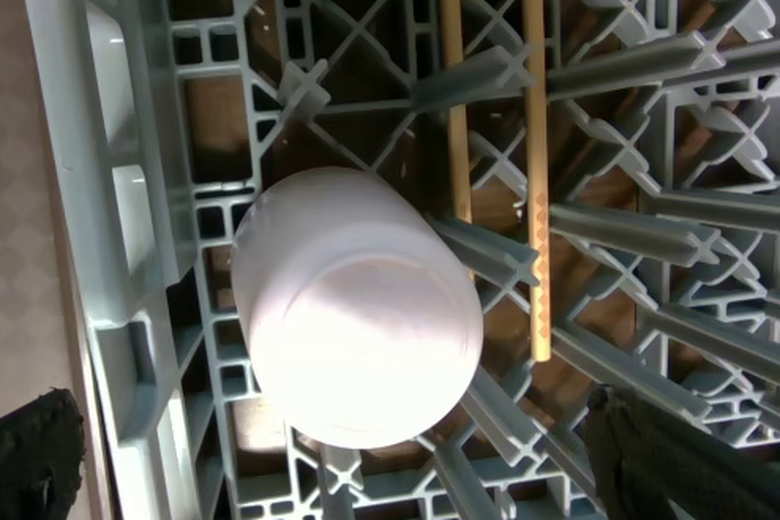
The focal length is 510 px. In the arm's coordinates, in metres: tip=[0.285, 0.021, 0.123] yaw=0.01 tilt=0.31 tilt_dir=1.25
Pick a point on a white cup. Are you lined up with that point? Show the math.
White cup: at (356, 296)
Spot straight below the gripper: (310, 380)
Offset right in the picture ≈ 0.010 m
Offset up in the picture ≈ 0.020 m
Picture right, in the arm's axes = (cos(yaw), sin(yaw)) = (cos(0.01), sin(0.01)) = (1.000, 0.010)
Picture up, in the arm's axes = (-sin(yaw), cos(yaw)) = (-0.010, 1.000)
Move = offset right · picture right + offset up · picture up = 0.010 · (1.000, 0.010) + 0.020 · (-0.010, 1.000) = (0.010, 0.020) m
New position = tip + move = (0.285, 0.021) + (0.010, 0.020) = (0.295, 0.041) m
Length of the move = √(0.010² + 0.020²) = 0.022 m
Lined up (within 0.02 m)? 0.022 ≥ 0.02, so no
